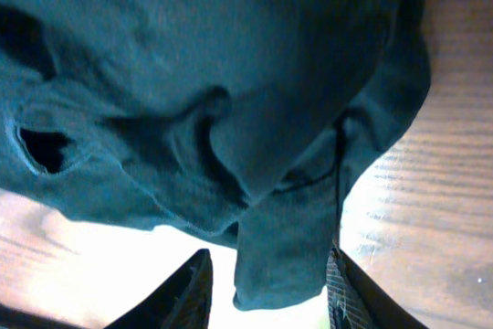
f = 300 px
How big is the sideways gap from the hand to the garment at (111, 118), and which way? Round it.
left by 3 in

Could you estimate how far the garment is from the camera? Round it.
roughly 5 in

